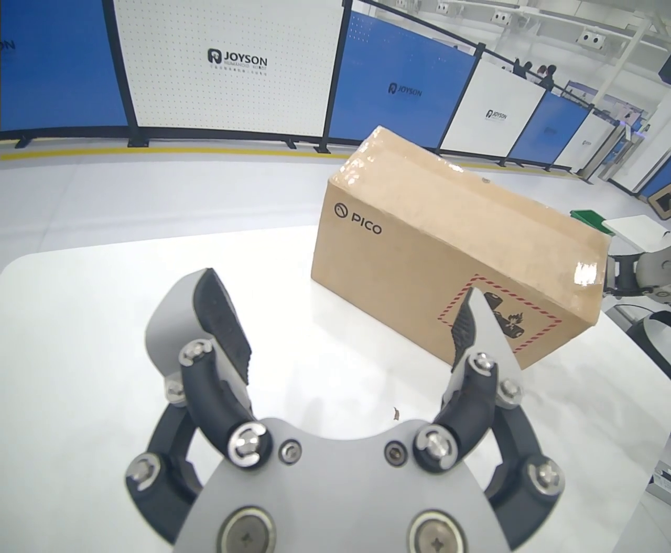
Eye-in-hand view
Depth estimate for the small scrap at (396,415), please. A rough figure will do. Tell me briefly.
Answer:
I'd say 286mm.
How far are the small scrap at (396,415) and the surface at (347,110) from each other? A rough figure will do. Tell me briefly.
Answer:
About 2533mm apart.
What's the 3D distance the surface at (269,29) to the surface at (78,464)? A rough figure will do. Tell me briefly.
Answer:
They're about 2320mm apart.
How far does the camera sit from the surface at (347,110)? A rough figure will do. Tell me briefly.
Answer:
The surface at (347,110) sits about 2206mm away.
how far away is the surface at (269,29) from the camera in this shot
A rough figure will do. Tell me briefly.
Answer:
Close to 1591mm.
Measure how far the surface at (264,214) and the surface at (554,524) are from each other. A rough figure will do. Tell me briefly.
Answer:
I get 1628mm.
